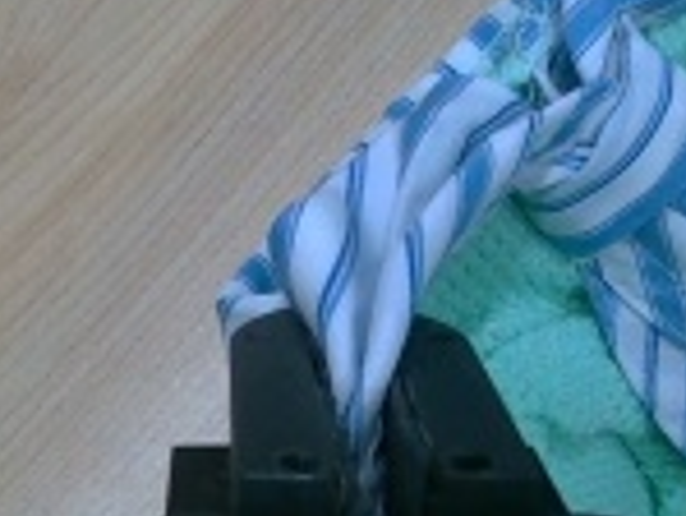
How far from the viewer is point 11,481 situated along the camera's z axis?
0.172 m

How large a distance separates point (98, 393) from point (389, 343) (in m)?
0.105

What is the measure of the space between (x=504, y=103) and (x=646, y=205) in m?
0.020

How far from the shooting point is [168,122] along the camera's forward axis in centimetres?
20.1

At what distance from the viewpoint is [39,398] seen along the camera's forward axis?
0.178 m

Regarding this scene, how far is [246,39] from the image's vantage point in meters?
0.209

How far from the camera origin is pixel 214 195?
0.642 ft

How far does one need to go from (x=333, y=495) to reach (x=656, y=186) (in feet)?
0.161

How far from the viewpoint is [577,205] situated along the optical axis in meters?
0.104

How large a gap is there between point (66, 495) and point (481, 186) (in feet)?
0.365

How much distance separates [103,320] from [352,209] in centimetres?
10.7

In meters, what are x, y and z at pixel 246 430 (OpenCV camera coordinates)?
(-0.008, 0.014, 0.080)

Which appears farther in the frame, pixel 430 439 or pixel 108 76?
pixel 108 76

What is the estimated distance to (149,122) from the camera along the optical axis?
20.1 cm

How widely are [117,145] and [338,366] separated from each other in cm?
12.3

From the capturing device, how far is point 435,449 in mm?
77

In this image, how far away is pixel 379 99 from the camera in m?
0.205

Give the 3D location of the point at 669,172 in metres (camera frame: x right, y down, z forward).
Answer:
(0.032, -0.008, 0.103)

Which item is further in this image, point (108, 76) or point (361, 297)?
point (108, 76)

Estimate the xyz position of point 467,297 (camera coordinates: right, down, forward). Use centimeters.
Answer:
(1.3, 0.4, 11.1)
